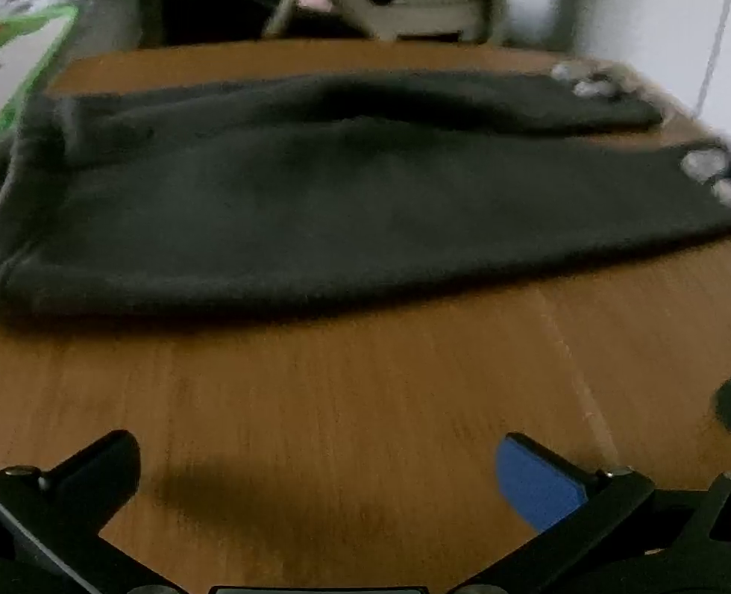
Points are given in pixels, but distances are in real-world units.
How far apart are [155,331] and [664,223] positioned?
25.0 cm

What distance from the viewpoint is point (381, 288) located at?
0.697ft

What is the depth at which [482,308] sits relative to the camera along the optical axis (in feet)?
0.708

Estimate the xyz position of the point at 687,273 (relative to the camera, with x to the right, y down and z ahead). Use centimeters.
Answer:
(16.2, -1.2, 24.7)

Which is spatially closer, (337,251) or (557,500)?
(557,500)

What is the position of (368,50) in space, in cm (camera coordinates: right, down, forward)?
(0.6, -20.6, 43.6)

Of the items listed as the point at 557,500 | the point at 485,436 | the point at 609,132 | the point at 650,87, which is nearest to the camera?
the point at 557,500

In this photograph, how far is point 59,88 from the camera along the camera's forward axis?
0.363m

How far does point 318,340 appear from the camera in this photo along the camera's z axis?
197 millimetres

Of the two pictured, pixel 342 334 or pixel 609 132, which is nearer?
pixel 342 334

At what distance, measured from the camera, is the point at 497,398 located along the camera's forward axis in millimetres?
184

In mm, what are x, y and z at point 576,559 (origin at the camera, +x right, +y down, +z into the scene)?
(31, 37, 70)

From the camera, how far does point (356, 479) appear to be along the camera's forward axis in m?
0.158

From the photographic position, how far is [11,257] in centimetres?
18.3

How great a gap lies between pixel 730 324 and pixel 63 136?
341 mm

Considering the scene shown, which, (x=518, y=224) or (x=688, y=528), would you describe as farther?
(x=518, y=224)

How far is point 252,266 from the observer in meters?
0.211

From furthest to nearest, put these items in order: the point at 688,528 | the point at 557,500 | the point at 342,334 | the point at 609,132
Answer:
the point at 609,132 → the point at 342,334 → the point at 557,500 → the point at 688,528

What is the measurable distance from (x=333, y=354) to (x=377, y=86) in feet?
0.548

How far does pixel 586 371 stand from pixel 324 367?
3.81 inches

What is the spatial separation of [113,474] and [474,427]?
110 mm

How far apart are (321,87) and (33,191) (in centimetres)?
15.4

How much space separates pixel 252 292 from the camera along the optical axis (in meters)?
0.199
